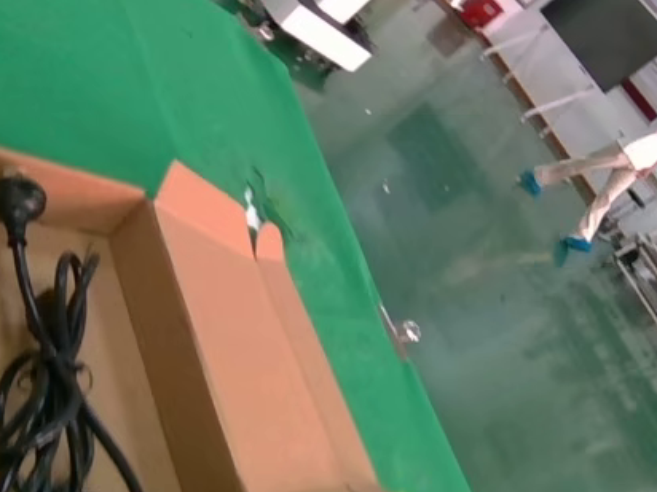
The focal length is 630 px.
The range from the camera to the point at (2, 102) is 47.1cm.
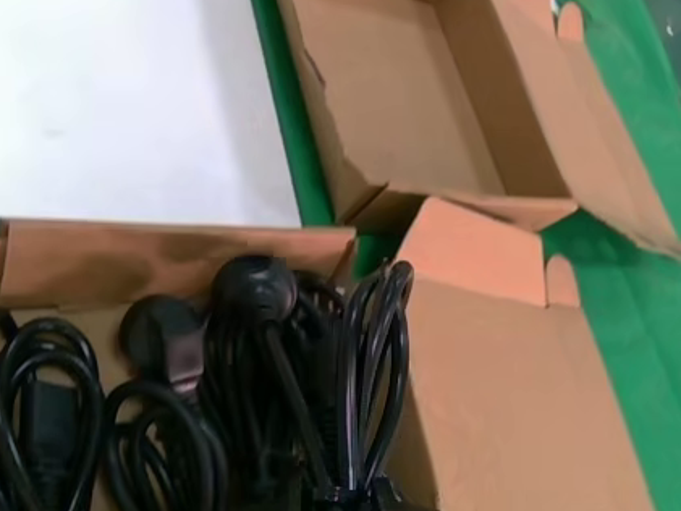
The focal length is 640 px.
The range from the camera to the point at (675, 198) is 66.8cm.
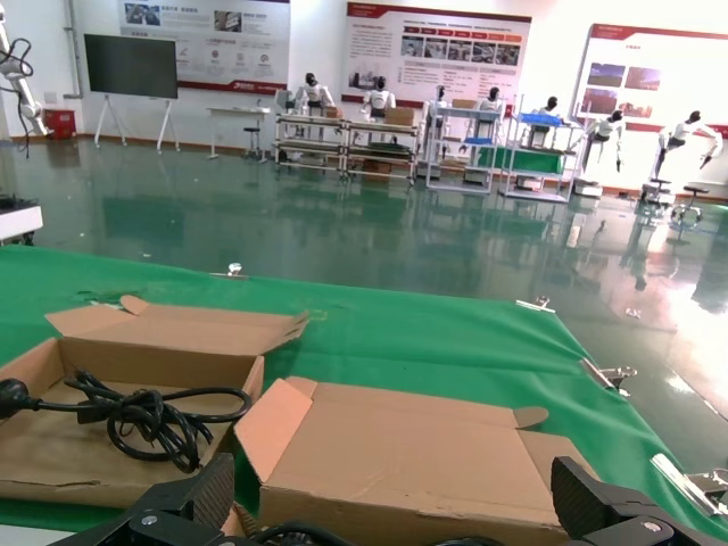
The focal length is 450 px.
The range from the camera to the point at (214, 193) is 455.9cm.
